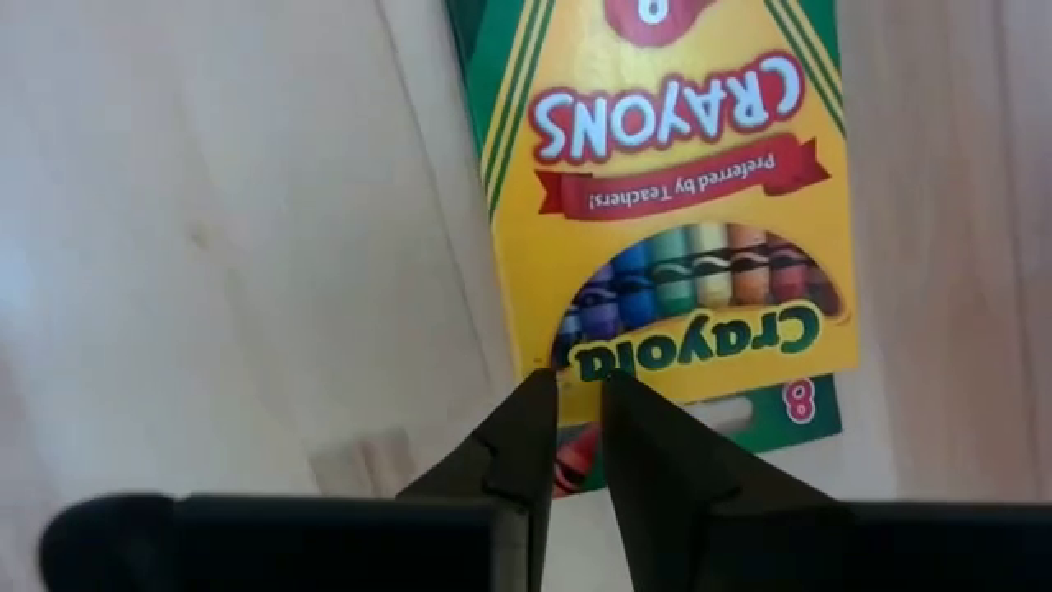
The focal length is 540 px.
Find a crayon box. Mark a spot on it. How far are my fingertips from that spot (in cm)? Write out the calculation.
Where the fingertips would meet: at (579, 389), depth ≈ 10.9 cm
Crayon box: at (655, 107), depth ≈ 9.5 cm
Ahead = object depth - fingertip depth = 9.5 - 10.9 = -1.4 cm
Right of the fingertips ≈ 1.2 cm
Down from the fingertips ≈ -5.3 cm
Total distance = sqrt(ahead^2 + right^2 + down^2) = sqrt((-1.4)^2 + 1.2^2 + (-5.3)^2) = 5.6 cm
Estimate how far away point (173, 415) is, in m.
0.110
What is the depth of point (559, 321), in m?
0.101
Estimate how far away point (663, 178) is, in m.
0.097
